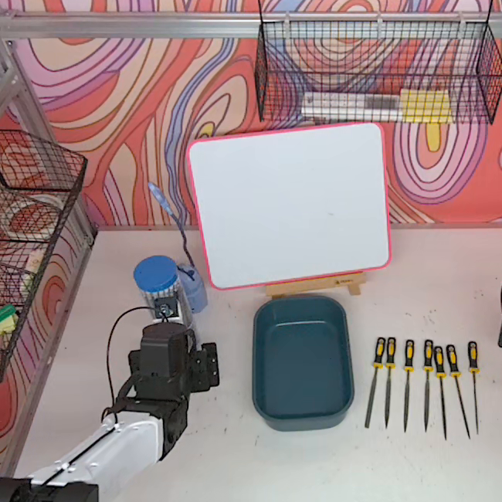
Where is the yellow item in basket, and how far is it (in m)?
(430, 102), 0.924 m
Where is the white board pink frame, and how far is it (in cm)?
(299, 205), 104.5 cm
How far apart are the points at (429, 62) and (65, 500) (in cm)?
86.0
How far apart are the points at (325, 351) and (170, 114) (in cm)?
52.7
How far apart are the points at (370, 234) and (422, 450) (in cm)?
39.9
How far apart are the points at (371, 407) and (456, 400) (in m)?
0.146
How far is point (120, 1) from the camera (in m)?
0.898
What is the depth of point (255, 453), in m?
0.921
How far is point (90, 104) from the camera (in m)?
1.028
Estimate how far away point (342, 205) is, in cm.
105.2
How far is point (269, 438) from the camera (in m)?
0.925
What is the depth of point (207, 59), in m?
0.981
